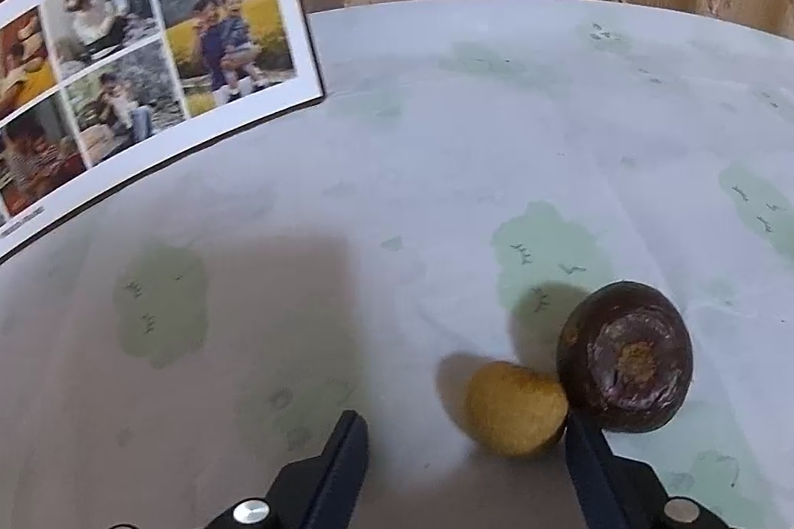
- the small yellow-brown fruit near (516,418) width (real): 2.7 cm
- distance between the photo board near (89,100) and the dark purple-brown round fruit near (625,366): 28.7 cm
- depth to the dark purple-brown round fruit near (625,366): 12.1 cm
